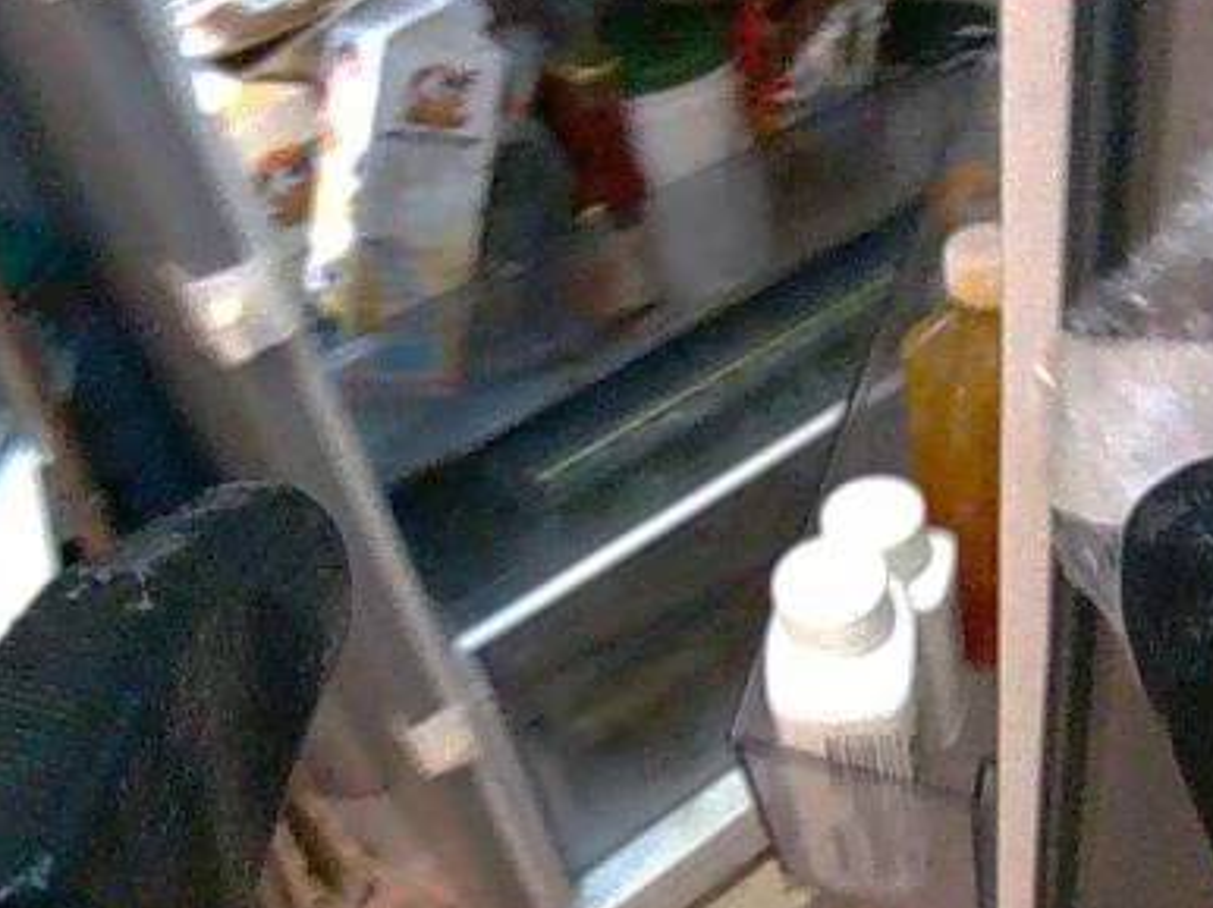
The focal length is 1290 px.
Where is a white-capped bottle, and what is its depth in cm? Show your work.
Position in the image: (843, 626)
Edge pixels: (837, 763), (843, 546)
Span in pixels = sqrt((843 - 837)^2 + (763 - 546)^2) = 217 px
Physical span: about 7.9 cm
Distance = focal length * physical span / span in pixels = 1290 * 7.9 / 217 = 47.0 cm
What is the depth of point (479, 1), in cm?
67.1
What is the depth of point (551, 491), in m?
0.756
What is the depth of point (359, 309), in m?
0.693
